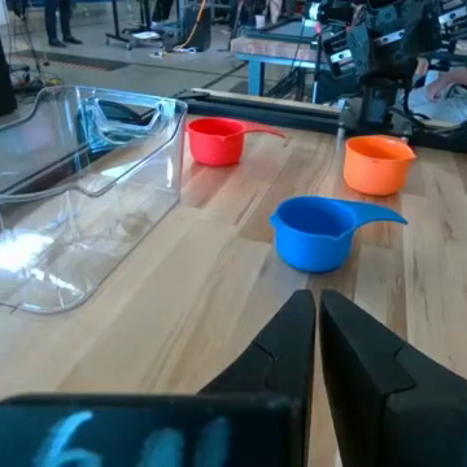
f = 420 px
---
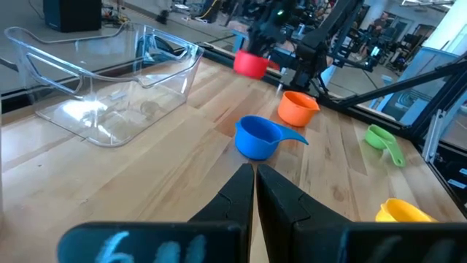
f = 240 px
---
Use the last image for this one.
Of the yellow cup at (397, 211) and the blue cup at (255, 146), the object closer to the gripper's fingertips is the blue cup.
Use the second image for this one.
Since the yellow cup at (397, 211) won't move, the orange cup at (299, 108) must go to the right in the image to meet it.
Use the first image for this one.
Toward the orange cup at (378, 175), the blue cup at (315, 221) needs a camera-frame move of 84 mm right, 58 mm up and 87 mm forward.
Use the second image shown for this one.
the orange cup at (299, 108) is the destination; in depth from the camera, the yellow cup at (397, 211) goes farther
